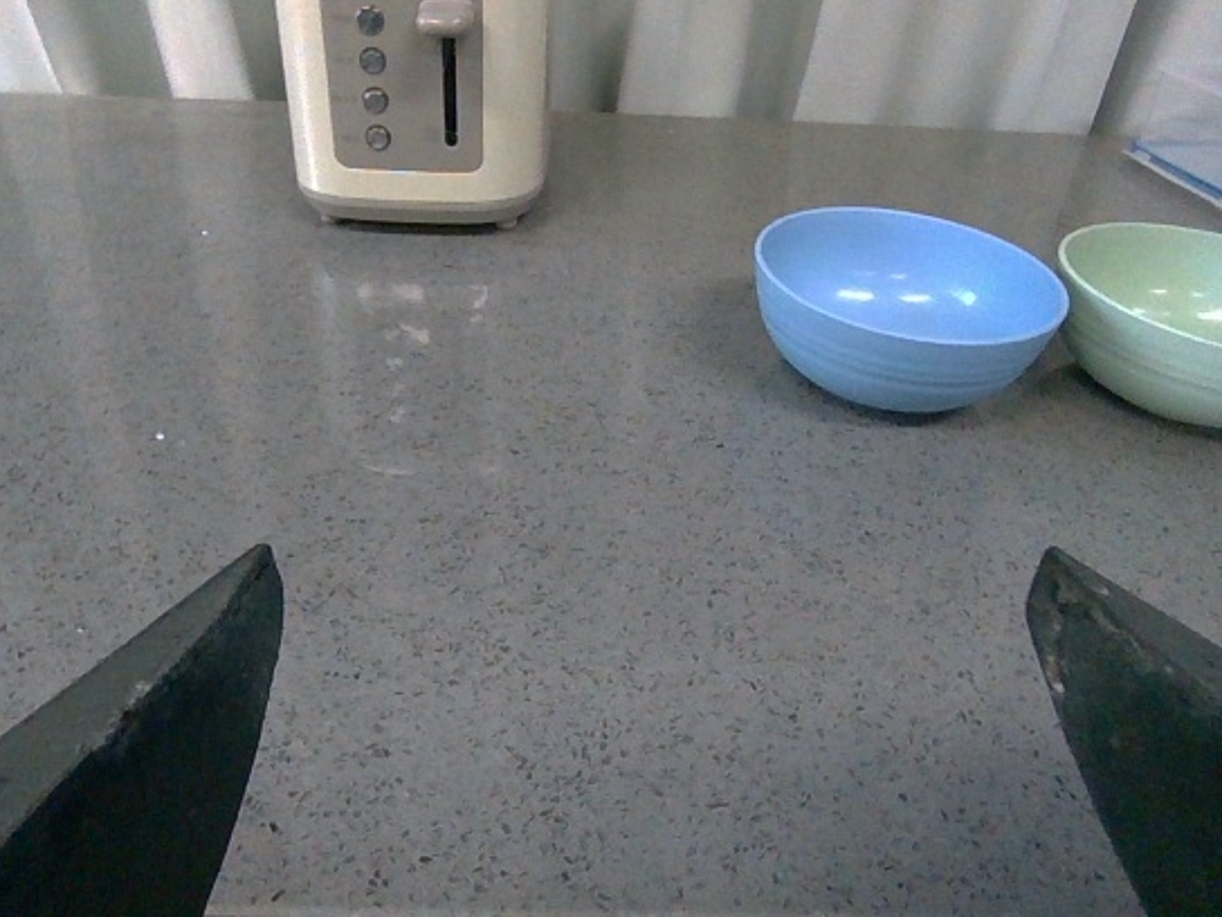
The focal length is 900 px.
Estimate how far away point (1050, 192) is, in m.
0.660
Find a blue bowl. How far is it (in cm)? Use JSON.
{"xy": [906, 309], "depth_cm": 44.4}
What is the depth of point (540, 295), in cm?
47.9
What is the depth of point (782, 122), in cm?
77.8
